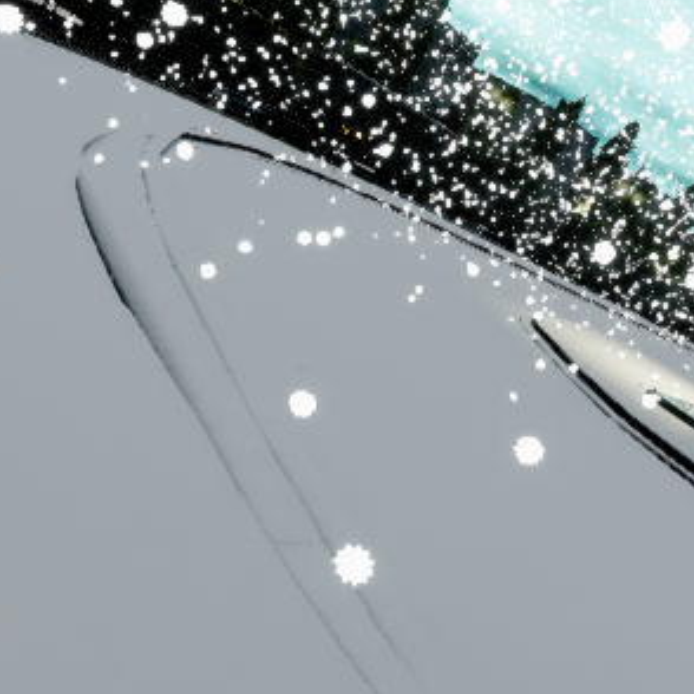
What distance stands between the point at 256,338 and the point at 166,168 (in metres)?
7.74

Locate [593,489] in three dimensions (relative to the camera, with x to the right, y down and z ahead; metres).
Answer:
(3.29, 1.85, 10.30)

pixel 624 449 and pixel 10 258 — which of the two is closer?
pixel 10 258

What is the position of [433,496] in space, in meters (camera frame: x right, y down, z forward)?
(0.81, 1.35, 7.22)

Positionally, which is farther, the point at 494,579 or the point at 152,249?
the point at 152,249

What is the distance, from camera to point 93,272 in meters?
7.06

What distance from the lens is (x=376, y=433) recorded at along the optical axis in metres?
7.95

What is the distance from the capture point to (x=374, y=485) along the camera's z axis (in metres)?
6.78

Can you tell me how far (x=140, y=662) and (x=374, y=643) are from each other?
4.54 ft

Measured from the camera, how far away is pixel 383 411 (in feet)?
28.4

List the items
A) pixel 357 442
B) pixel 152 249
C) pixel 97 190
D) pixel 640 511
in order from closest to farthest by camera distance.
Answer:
1. pixel 357 442
2. pixel 152 249
3. pixel 97 190
4. pixel 640 511

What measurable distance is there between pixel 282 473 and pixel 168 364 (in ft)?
4.41

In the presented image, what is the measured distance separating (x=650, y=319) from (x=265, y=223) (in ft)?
211

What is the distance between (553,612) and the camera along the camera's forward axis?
6.41 meters

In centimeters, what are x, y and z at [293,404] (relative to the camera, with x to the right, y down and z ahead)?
(-30, 31, 443)

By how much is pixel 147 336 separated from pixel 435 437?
3791mm

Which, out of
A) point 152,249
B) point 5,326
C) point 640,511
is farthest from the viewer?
point 640,511

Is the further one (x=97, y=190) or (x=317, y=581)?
(x=97, y=190)

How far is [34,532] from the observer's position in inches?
144

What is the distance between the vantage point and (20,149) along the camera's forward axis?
962cm

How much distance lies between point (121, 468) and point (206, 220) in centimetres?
893

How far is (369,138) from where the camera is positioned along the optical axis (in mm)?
40826

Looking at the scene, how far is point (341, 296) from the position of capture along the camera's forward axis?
12950 mm
